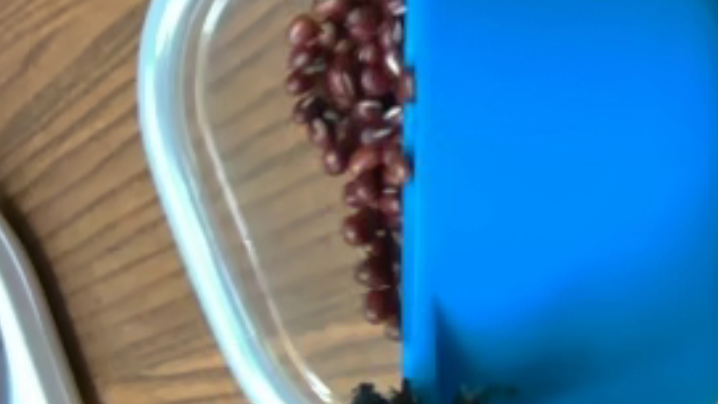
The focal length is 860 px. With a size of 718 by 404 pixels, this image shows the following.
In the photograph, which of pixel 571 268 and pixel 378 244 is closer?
pixel 571 268

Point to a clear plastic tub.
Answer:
(201, 109)

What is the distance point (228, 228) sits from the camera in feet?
0.577

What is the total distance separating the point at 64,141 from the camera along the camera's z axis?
0.306m

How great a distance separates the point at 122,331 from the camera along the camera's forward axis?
31.2cm

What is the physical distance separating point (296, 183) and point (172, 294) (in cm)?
6.9

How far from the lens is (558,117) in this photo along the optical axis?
0.105 metres

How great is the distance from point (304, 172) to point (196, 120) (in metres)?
0.080

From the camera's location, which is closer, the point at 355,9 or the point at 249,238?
the point at 355,9

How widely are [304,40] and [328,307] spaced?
99 mm

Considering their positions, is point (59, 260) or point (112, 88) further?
point (59, 260)

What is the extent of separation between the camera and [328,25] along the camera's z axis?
0.588ft

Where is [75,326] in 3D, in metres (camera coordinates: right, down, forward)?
(-0.102, 0.044, 0.326)

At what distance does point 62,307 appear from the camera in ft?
1.078

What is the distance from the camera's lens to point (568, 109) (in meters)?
0.105

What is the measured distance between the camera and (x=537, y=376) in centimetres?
10.4

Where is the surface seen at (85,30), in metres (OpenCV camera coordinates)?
(-0.089, -0.057, 0.287)

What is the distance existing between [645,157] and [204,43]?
0.093 meters

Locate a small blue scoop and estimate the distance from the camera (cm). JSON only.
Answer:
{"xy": [584, 162], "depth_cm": 10.4}
